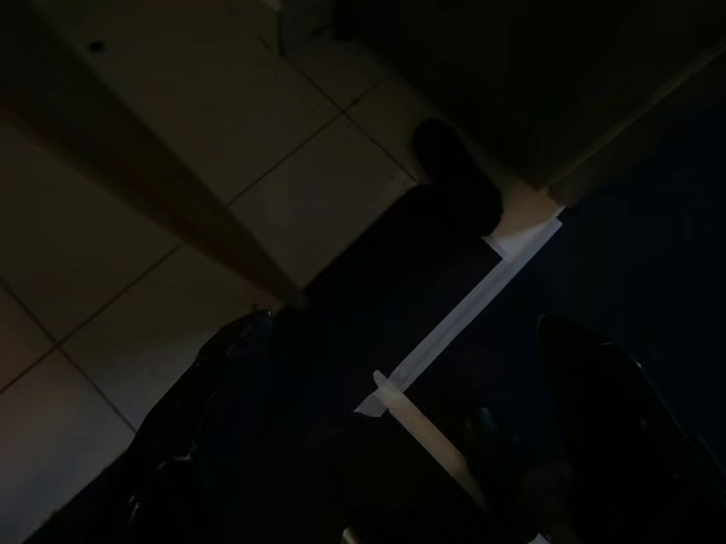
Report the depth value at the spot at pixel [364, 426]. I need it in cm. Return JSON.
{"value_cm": 66.1}
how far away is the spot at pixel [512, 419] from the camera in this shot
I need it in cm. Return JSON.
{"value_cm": 68.9}
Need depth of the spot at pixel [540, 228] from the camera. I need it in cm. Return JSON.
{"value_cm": 78.5}
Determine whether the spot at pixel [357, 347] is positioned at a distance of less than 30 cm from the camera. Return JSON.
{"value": false}
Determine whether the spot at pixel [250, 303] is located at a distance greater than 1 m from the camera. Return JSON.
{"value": false}
